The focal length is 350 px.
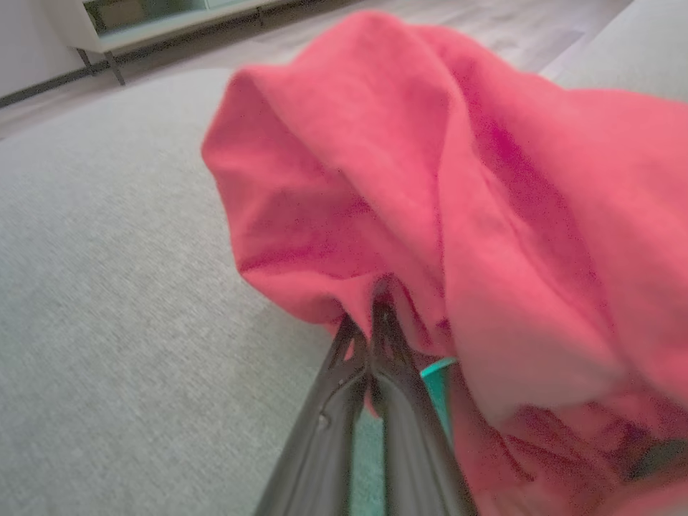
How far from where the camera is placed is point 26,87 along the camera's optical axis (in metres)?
1.664

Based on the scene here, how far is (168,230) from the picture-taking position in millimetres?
196

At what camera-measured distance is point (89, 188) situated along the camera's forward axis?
24.2cm

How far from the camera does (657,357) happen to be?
0.180 ft

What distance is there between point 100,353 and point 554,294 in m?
0.165

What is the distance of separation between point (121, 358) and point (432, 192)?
5.41 inches

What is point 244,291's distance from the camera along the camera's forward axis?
0.156 meters

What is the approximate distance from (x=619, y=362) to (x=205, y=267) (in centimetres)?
16.1

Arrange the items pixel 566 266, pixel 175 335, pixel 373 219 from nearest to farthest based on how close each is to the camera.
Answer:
pixel 566 266, pixel 373 219, pixel 175 335

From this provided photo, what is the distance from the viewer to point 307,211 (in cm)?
9.8

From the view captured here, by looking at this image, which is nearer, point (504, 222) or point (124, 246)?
point (504, 222)

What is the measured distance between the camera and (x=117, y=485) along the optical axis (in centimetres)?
10.9

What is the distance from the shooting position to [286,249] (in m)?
0.105

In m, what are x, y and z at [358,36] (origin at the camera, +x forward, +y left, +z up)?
(0.091, -0.004, 0.055)

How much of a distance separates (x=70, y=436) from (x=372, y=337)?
12.0 centimetres

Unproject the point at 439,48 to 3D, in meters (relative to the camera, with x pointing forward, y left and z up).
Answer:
(0.091, -0.024, 0.053)

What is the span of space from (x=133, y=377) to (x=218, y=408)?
0.041 meters

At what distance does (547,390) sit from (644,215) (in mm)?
38

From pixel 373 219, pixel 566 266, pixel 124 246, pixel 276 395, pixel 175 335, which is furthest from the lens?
pixel 124 246

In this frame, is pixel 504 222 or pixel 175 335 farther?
pixel 175 335

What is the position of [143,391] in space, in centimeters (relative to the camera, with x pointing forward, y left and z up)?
(13.0, 7.4, -4.9)

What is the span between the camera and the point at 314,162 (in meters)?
0.095

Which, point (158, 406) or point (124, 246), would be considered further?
point (124, 246)
